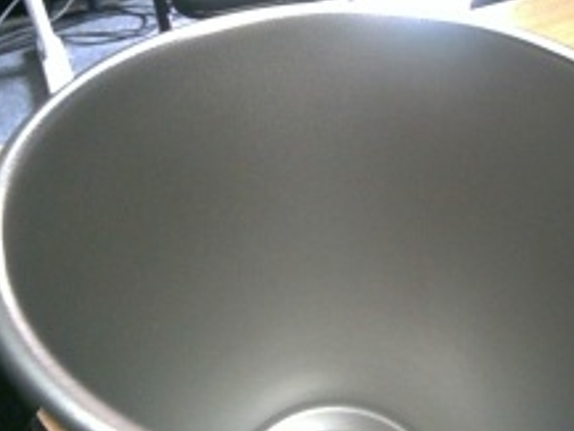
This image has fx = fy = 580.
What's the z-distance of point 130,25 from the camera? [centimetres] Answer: 185.5
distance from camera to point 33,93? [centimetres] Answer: 160.2
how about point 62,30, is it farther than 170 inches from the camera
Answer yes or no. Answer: No
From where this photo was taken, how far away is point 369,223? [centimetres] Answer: 10.6
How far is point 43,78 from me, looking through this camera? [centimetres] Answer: 166.2
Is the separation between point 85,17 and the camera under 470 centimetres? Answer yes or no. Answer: Yes
